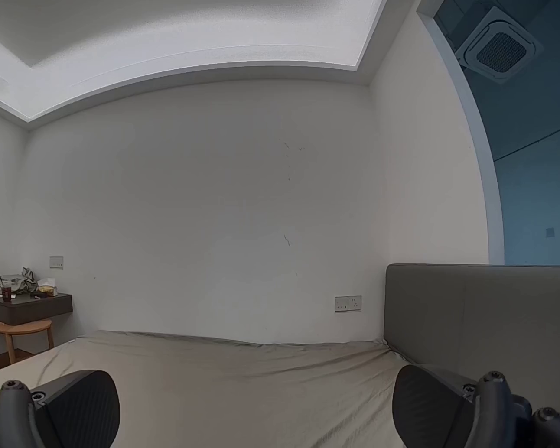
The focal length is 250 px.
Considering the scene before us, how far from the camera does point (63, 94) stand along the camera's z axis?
1.553 metres

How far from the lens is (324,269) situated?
4.843ft

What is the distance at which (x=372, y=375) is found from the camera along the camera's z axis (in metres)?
0.914

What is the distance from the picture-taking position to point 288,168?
1563 millimetres

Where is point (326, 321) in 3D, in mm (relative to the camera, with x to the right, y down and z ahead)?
(295, 593, 1426)

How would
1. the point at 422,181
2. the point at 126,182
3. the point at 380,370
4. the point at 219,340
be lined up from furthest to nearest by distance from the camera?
the point at 126,182 > the point at 219,340 > the point at 422,181 > the point at 380,370

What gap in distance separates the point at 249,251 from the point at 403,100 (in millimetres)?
1314

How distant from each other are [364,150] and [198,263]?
1.332 metres

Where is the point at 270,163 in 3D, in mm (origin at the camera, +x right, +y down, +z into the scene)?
(-58, -390, 1563)

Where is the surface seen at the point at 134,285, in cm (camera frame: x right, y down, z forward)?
(-96.2, 39.0, 140.1)

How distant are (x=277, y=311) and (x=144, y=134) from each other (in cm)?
155.6

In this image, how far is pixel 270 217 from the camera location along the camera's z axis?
4.952 ft

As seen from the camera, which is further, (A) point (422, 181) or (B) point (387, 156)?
(B) point (387, 156)

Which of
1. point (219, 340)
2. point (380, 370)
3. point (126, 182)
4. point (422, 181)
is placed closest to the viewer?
point (380, 370)

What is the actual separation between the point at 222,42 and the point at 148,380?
90.64 inches

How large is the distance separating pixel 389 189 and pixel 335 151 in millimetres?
430

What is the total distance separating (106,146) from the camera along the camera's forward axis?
60.69 inches

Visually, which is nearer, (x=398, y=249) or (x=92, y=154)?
(x=398, y=249)

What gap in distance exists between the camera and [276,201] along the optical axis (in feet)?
5.008

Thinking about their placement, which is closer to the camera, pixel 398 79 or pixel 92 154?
pixel 398 79

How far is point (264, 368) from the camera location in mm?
1020

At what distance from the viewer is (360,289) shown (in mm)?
1466

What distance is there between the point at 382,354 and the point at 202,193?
1.436m
